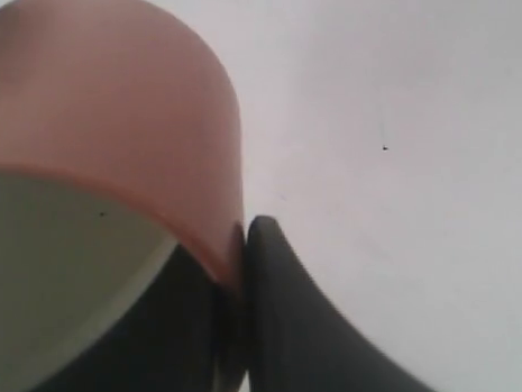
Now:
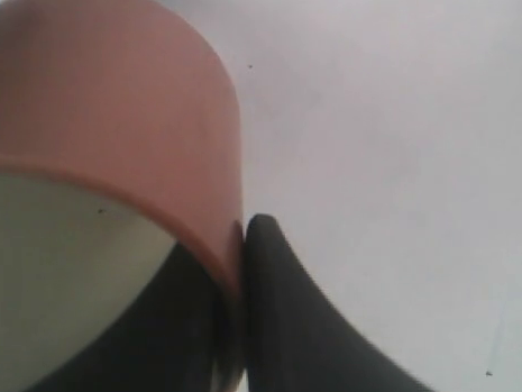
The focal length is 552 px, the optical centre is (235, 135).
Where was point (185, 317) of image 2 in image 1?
on the gripper
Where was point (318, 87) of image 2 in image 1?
out of view
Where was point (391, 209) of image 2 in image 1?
[262, 57]
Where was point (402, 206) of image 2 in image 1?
[268, 53]
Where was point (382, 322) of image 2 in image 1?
[280, 132]
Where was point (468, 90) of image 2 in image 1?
out of view
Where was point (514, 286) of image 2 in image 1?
[356, 89]
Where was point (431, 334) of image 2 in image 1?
[314, 133]
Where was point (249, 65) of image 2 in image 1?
out of view
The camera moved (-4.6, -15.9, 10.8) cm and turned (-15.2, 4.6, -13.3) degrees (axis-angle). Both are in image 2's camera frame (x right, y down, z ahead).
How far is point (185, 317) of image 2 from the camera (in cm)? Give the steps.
In image 1: it moves with the camera, so can't triangulate
Depth ≈ 8.4 cm
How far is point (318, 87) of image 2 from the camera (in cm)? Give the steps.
In image 1: out of view, so can't triangulate
Depth ≈ 19.3 cm
